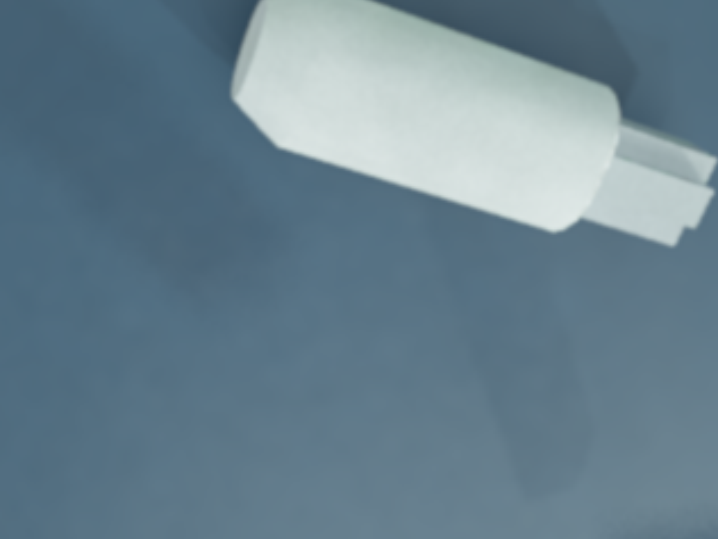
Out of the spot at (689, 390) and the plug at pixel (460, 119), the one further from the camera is the spot at (689, 390).
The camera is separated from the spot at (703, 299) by 14.7 cm.
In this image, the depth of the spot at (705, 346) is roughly 15.0 cm.
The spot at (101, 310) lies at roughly 13.0 cm from the camera.
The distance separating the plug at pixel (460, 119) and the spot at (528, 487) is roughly 6.4 cm.
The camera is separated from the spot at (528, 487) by 15.4 cm.
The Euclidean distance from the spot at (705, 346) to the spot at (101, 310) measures 8.3 cm.
